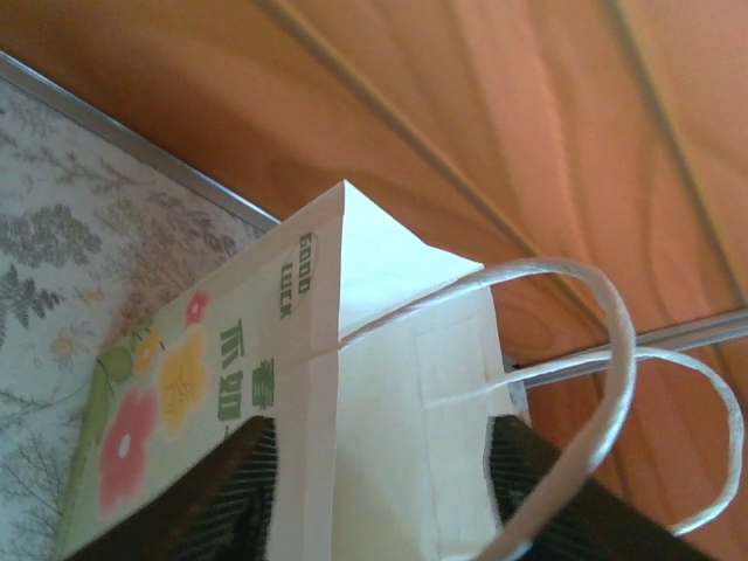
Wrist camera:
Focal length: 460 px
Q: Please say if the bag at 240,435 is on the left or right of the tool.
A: Left.
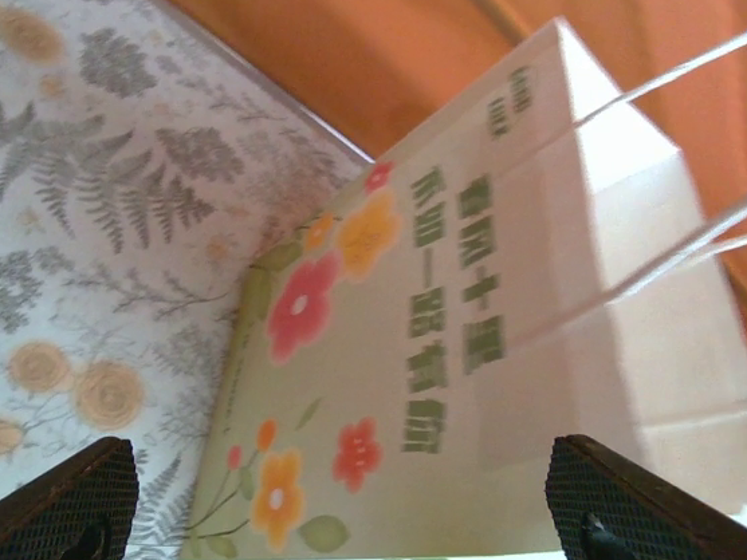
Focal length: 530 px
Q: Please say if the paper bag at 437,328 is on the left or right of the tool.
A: Right.
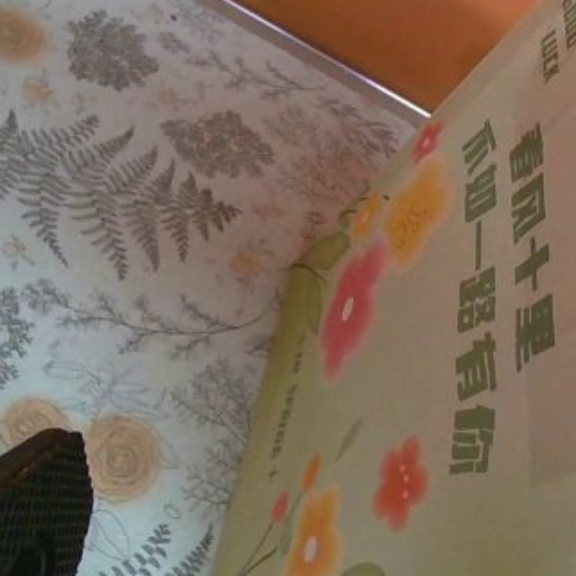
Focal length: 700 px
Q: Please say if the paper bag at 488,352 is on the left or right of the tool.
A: Right.
